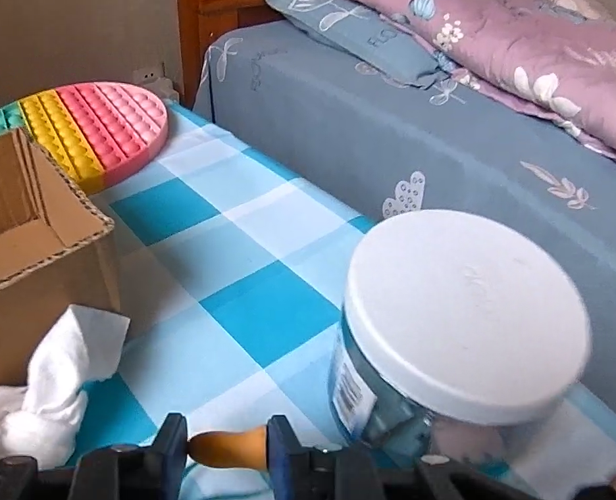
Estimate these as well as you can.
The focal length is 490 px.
Operator: camera to the orange earplug located at column 228, row 449 distance pls
[1] 14 cm
[2] 7 cm
Robot: 1
Operator: I want the depth gap: how far behind the white-lidded jar located at column 464, row 322 is the spot at column 268, row 392?
[1] 5 cm
[2] 11 cm
[3] 24 cm
Robot: 1
Operator: For my depth test, please say which of the spot at column 402, row 189 and the cardboard box located at column 24, row 289 is the farther object.
[1] the cardboard box located at column 24, row 289
[2] the spot at column 402, row 189
Robot: 2
Operator: delta depth the spot at column 124, row 124 vs the crumpled tissue located at column 43, row 395?
[1] 5 cm
[2] 21 cm
[3] 10 cm
[4] 45 cm
Robot: 2
Operator: depth from camera for the spot at column 478, row 491
[1] 8 cm
[2] 4 cm
Robot: 1
Operator: Quick one: depth of the spot at column 563, row 495?
[1] 18 cm
[2] 8 cm
Robot: 1
Operator: Which is the more distant of the spot at column 209, row 389 and the spot at column 36, row 274?
[1] the spot at column 36, row 274
[2] the spot at column 209, row 389
Robot: 2
